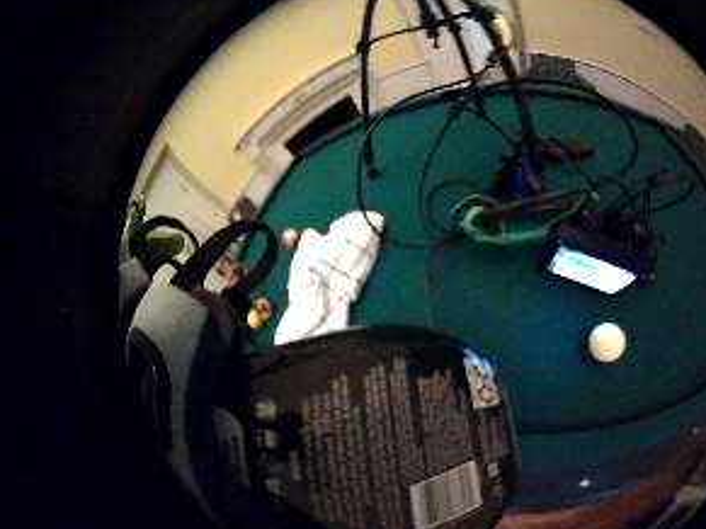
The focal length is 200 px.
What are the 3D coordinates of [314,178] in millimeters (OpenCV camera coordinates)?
(-197, -372, 850)

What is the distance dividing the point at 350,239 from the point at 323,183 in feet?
1.52

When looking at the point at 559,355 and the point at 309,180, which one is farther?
the point at 309,180

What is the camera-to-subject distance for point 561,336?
0.14 m

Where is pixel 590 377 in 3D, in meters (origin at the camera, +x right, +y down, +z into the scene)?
(0.267, 0.148, 0.083)

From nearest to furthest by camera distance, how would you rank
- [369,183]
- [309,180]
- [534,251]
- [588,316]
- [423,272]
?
1. [588,316]
2. [534,251]
3. [423,272]
4. [369,183]
5. [309,180]

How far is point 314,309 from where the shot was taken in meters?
0.36

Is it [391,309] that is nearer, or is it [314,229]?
[391,309]

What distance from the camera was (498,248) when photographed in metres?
0.25

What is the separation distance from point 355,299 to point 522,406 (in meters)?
0.33

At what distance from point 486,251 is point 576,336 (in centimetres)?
19.4

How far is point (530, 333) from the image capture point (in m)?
0.17

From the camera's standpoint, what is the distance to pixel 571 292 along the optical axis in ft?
0.48

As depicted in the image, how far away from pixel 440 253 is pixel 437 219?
0.247 ft

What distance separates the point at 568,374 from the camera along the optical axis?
109 millimetres

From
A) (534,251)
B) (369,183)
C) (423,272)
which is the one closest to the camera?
(534,251)

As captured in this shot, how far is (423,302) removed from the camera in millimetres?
299

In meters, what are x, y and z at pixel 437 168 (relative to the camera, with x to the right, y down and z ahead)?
(0.184, -0.234, 0.410)

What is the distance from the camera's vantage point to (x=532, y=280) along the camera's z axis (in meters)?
0.19

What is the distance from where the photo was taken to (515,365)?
16.8 cm

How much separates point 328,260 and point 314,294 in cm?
6.6

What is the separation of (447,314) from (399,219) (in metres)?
0.23

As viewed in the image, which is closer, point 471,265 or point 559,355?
point 559,355
